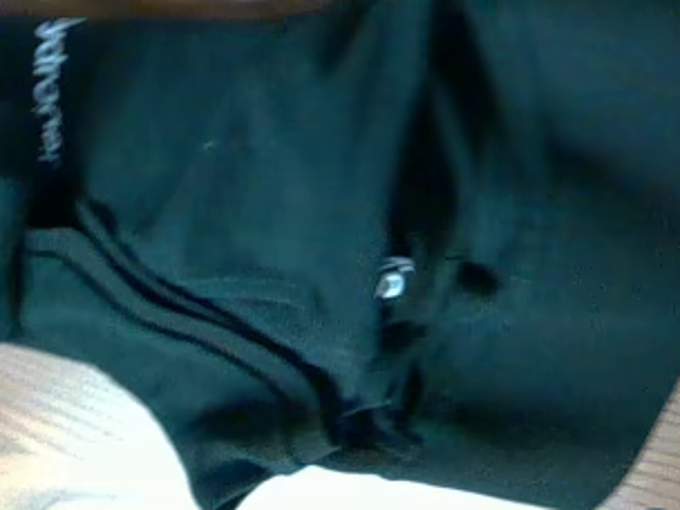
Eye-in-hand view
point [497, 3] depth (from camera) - 201 millimeters
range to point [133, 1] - 255 millimeters
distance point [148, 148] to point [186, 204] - 30 millimeters
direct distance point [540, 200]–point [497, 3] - 57 millimeters
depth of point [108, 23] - 255 millimeters
